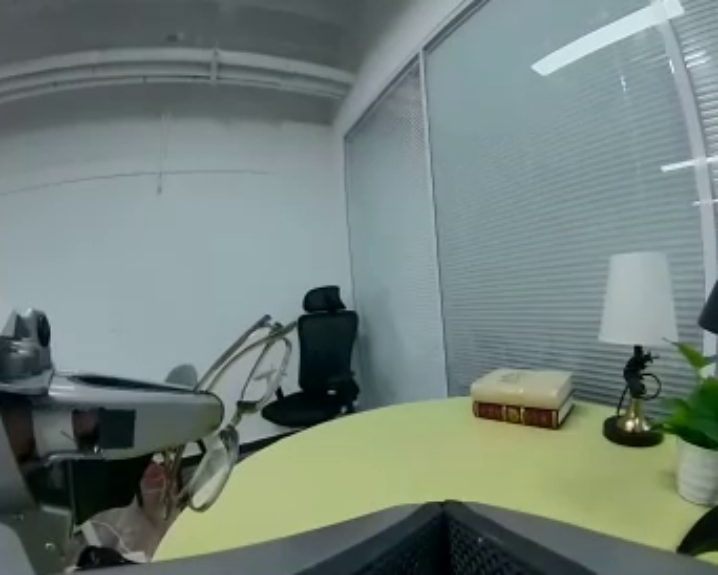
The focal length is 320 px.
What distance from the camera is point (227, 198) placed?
2418mm

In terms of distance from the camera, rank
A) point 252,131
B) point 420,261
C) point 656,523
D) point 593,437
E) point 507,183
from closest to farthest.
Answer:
point 656,523 < point 593,437 < point 507,183 < point 420,261 < point 252,131

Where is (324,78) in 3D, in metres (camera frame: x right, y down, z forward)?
(-0.323, -1.585, 2.318)

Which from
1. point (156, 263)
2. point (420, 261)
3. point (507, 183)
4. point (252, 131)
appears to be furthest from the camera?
point (252, 131)

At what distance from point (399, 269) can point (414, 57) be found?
1198 mm

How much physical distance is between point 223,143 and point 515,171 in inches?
88.32

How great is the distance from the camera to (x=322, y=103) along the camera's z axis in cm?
274.1

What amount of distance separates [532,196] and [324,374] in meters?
1.742

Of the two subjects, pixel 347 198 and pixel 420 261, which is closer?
pixel 420 261

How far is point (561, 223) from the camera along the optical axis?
86.1cm

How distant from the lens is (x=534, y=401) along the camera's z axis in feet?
1.940

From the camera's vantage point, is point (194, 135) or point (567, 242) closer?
point (567, 242)

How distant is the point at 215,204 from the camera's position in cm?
238.2

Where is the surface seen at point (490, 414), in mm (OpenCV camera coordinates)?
(308, 306, 675)

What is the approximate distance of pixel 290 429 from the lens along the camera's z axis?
2404 mm

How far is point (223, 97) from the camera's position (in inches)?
97.17

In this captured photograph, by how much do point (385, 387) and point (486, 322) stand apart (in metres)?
1.073

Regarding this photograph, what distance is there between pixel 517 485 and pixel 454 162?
130.0 cm

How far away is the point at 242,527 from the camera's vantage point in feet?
1.335

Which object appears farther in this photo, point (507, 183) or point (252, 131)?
point (252, 131)

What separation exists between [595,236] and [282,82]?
93.59 inches

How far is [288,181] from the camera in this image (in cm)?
256.9

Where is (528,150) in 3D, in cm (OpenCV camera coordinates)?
(55.6, -50.1, 97.3)
